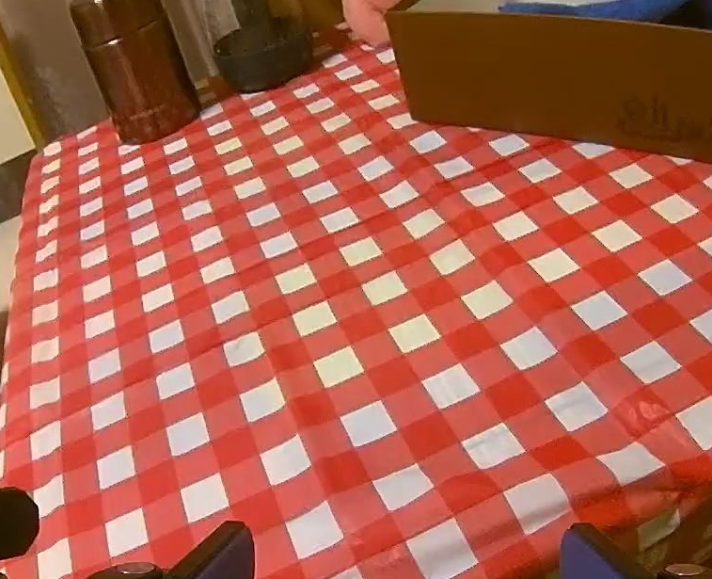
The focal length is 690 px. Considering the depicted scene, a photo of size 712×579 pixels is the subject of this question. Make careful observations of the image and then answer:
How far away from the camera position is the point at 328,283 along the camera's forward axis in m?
0.523

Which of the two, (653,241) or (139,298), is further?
(139,298)

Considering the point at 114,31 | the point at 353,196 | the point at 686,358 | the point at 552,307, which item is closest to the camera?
the point at 686,358

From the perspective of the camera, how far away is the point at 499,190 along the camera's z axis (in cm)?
55.4

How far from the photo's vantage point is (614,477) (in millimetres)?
329

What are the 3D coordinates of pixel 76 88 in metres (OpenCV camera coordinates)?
(-0.696, -0.512, 1.618)

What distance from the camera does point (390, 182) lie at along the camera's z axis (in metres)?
0.605

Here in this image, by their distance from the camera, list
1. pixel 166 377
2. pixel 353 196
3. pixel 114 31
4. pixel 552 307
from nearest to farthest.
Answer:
pixel 552 307, pixel 166 377, pixel 353 196, pixel 114 31

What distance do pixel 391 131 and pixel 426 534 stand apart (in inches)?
17.11

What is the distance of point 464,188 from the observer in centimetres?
56.7

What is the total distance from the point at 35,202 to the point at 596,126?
619mm

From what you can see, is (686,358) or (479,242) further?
(479,242)

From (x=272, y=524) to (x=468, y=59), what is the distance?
0.415 metres

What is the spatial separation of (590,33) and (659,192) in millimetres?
134

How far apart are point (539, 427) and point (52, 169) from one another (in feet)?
2.329

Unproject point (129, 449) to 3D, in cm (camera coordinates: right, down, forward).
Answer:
(-15.2, 10.3, 44.6)

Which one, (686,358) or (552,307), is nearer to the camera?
(686,358)

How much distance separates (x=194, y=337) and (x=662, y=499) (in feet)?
1.128

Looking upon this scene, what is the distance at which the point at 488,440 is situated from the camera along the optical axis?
1.249ft

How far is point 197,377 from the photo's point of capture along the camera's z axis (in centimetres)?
48.1

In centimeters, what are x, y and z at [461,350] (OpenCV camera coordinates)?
(6.6, 3.8, 43.8)

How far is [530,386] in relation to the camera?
1.318 ft

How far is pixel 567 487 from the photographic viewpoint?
33.1cm
